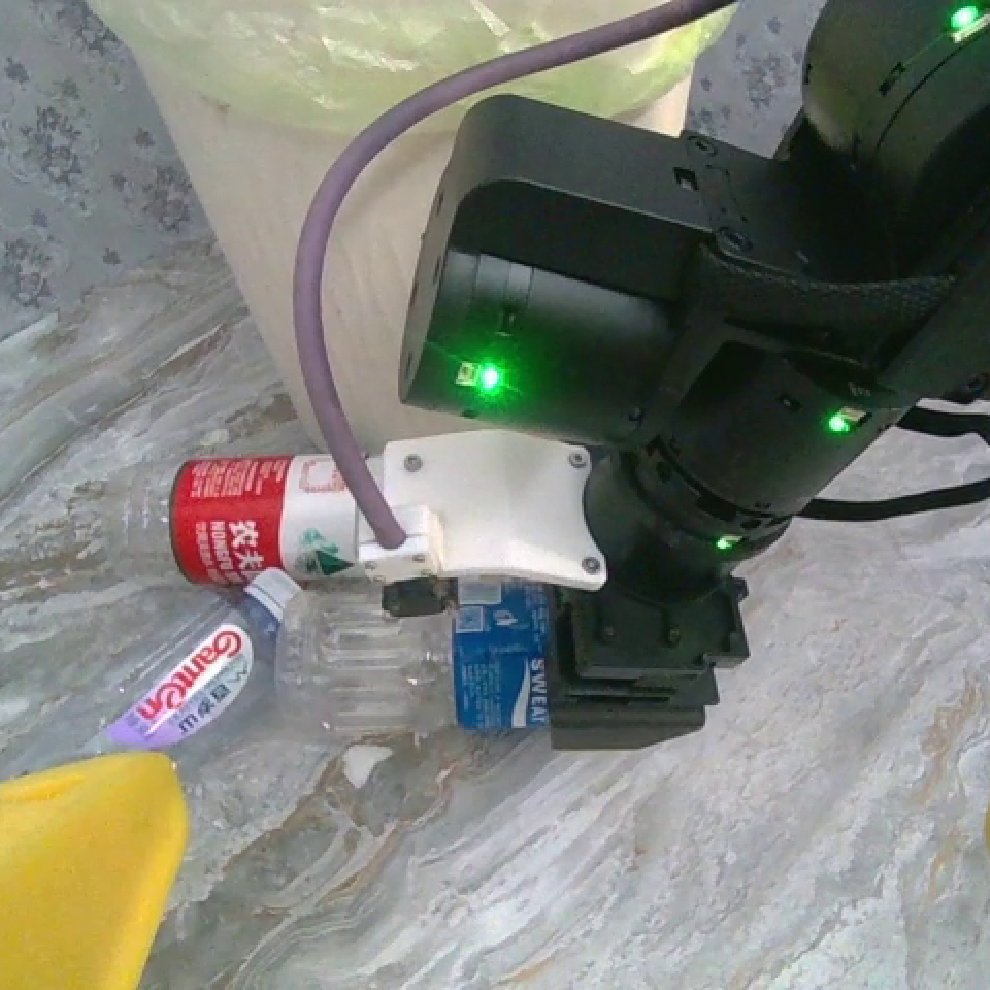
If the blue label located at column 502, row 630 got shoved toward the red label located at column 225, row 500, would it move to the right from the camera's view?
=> no
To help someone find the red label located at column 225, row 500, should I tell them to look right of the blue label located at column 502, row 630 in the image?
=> no
